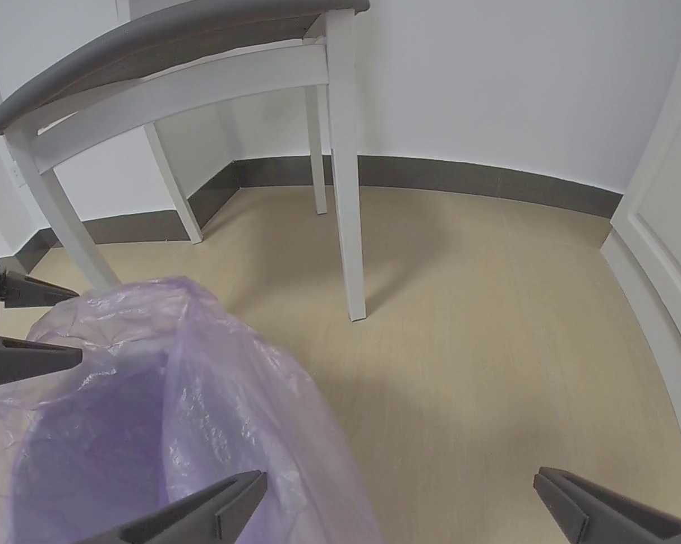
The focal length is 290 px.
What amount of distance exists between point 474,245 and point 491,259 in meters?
0.058

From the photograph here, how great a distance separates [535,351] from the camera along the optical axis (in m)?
0.394

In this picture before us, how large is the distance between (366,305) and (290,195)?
0.494 metres

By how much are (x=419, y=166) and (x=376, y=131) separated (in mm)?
152

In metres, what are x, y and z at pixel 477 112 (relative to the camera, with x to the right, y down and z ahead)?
(0.328, -0.425, 0.660)

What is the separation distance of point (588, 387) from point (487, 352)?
182 mm

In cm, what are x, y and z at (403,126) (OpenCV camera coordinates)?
(15.3, -39.3, 74.1)

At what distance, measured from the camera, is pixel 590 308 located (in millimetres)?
445

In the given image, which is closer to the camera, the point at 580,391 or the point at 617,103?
the point at 580,391

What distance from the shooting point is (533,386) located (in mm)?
348

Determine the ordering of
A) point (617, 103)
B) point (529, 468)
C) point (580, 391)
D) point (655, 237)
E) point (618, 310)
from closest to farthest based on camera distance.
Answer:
point (529, 468) < point (580, 391) < point (655, 237) < point (618, 310) < point (617, 103)

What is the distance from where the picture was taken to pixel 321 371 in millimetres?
422

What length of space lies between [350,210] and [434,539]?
0.405 metres

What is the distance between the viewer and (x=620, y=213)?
0.486 meters

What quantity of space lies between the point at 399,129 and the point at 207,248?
572 millimetres

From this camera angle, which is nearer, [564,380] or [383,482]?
[383,482]

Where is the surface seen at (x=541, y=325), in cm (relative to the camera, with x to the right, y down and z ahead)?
(35.6, 8.4, 43.3)

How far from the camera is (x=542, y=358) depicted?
381 millimetres

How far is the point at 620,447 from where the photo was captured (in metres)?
0.243

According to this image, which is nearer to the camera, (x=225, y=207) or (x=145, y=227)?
(x=145, y=227)

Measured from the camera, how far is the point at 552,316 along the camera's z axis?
0.443m

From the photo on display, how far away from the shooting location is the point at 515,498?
23.9 cm

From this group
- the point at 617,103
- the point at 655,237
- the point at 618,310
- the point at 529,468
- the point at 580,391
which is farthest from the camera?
the point at 617,103
